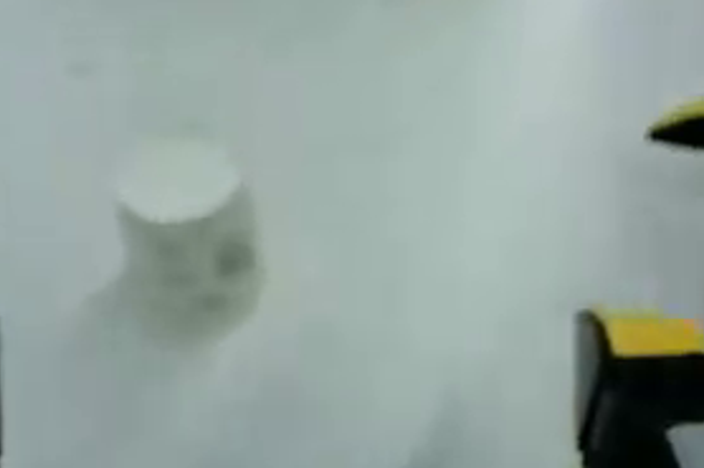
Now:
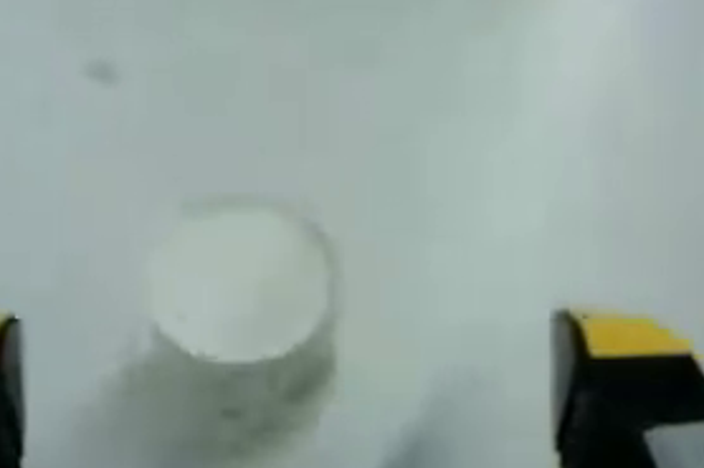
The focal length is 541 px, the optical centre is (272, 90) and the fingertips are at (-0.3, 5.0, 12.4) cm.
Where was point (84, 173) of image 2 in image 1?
[65, 158]
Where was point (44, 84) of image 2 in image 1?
[30, 90]
